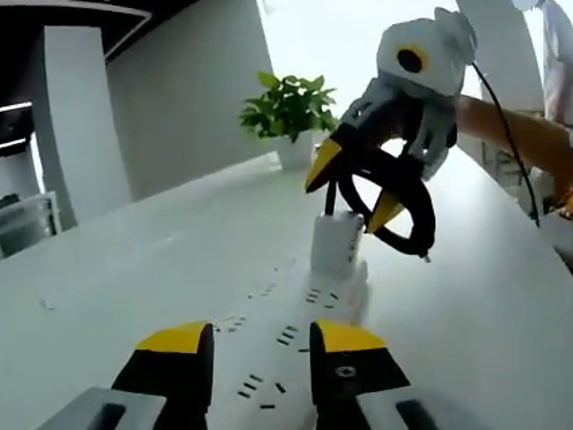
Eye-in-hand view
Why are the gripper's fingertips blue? They aren't blue; the fingertips are yellow and black.
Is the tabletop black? No, the tabletop is white.
Please verify whether the lens is less than 20 cm from the point near 295,357. (Y/N) Y
What depth does the camera see the plant near 283,109 at? approx. 92 cm
Does the white charger near 337,243 fall at a range of less than 50 cm from the camera? (Y/N) Y
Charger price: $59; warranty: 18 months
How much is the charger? The charger costs $59.
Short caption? Grippers working at a white power strip
